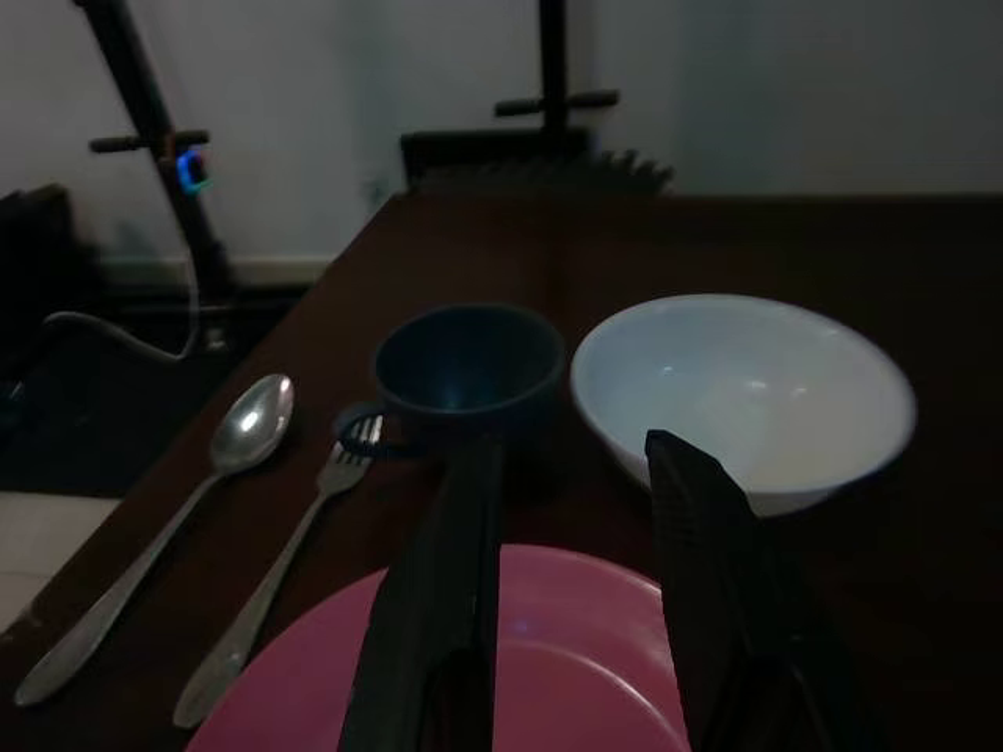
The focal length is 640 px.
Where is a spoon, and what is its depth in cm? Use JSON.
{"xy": [248, 434], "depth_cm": 37.3}
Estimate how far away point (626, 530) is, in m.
0.304
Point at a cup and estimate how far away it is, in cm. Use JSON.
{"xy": [467, 372], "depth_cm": 37.2}
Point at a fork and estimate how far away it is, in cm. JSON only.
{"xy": [221, 666], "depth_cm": 26.5}
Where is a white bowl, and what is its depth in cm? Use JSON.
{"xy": [768, 384], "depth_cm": 35.6}
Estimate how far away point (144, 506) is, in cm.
35.2
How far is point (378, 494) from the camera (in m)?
0.345
